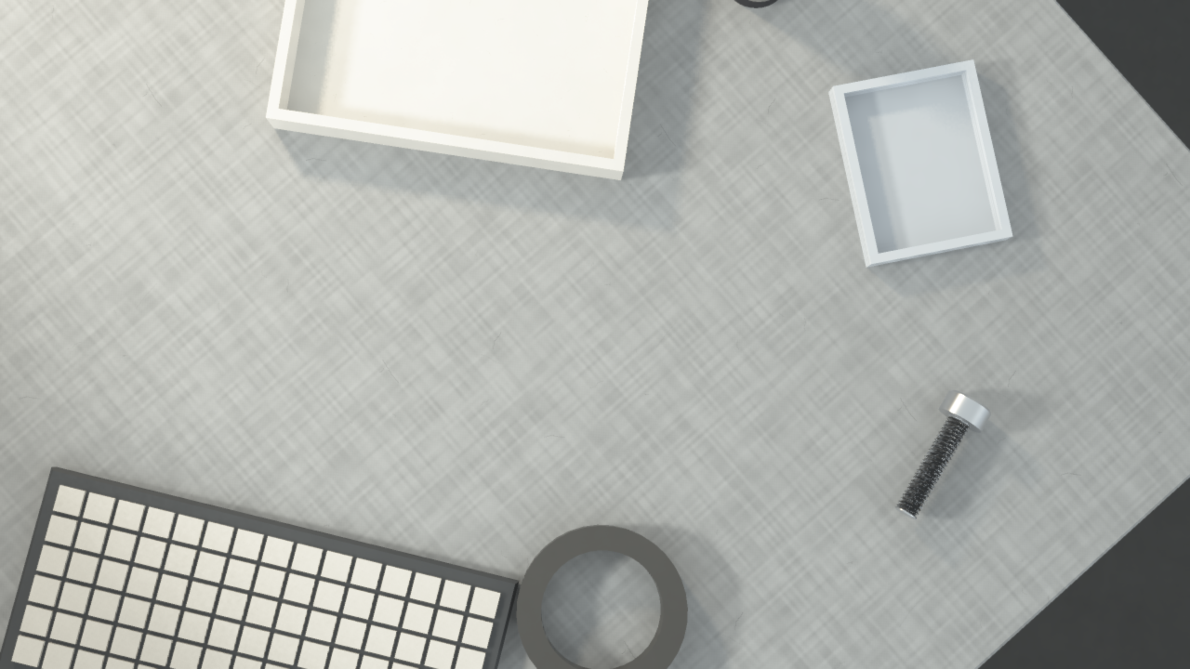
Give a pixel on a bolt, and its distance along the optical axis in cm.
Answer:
(943, 448), 102.9 cm

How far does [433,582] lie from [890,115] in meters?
0.42

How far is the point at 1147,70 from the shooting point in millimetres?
2016

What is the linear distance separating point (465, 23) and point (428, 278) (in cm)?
16.8

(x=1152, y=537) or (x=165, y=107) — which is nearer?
(x=165, y=107)

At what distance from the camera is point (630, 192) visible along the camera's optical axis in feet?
3.47

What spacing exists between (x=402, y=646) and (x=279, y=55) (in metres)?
0.38

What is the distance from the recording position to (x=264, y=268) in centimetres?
104.5

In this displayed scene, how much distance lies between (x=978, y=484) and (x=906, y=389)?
0.08 metres

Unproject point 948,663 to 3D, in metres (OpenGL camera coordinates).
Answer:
(0.225, -0.210, -1.037)

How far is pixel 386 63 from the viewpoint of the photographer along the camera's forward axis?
1.06m

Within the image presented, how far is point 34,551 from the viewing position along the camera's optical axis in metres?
1.01

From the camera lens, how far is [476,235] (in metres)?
1.05

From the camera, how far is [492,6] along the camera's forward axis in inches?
41.80

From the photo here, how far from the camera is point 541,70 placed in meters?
1.06

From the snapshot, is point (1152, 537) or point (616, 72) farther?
point (1152, 537)

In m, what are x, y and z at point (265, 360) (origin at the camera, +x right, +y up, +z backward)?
(-0.211, -0.017, -1.040)
